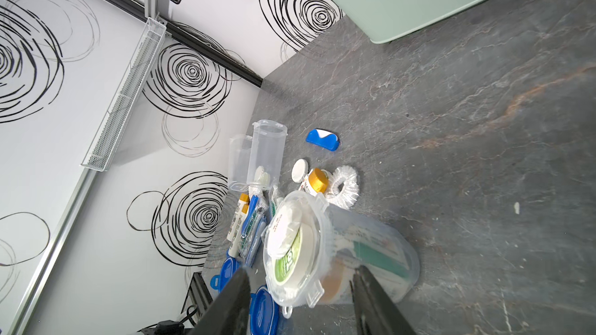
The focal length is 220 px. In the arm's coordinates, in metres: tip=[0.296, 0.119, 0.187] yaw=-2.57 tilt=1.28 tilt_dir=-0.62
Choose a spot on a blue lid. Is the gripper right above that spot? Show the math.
Blue lid: at (264, 308)
Spot straight below the gripper: (472, 303)
Gap right in the image: about -0.335 m
Gap up in the image: about 0.008 m (measured in the arm's xy plane; from this camera angle, the point appears below the landing spot)
Image right, in the arm's axes = (cos(yaw), sin(yaw)) = (cos(-2.57), sin(-2.57)) = (-0.841, -0.541)
Image up, in the arm's axes = (-sin(yaw), cos(yaw)) = (0.541, -0.841)
Move = gap right * image right + gap up * image up = -0.335 * (-0.841, -0.541) + 0.008 * (0.541, -0.841) = (0.286, 0.175) m
Goal = tip + move = (0.296, 0.119) + (0.286, 0.175) = (0.582, 0.294) m
Length of the move = sqrt(0.286^2 + 0.175^2) = 0.335 m
Lined up (within 0.02 m)? 0.335 >= 0.02, so no
